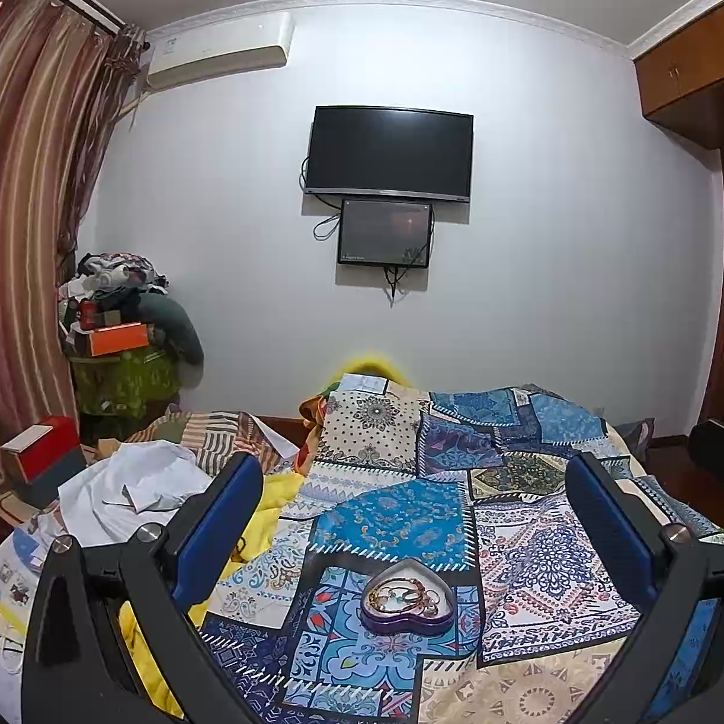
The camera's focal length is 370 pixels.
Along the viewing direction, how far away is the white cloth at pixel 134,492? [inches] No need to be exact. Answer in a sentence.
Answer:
Looking through the camera, the white cloth at pixel 134,492 is about 22 inches away.
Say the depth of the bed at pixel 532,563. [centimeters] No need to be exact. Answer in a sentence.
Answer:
From the lens, the bed at pixel 532,563 is about 37 centimeters away.
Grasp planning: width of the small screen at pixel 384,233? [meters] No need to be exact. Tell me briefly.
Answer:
The small screen at pixel 384,233 measures 0.38 meters across.
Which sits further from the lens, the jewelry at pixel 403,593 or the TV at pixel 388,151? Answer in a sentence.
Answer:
Of the TV at pixel 388,151 and the jewelry at pixel 403,593, the one with the larger depth is the TV.
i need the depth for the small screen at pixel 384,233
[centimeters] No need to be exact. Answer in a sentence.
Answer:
In this image, the depth of the small screen at pixel 384,233 is roughly 150 centimeters.
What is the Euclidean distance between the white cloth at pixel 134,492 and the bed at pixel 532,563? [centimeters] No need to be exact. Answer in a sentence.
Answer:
The actual distance between the white cloth at pixel 134,492 and the bed at pixel 532,563 is close to 77 centimeters.
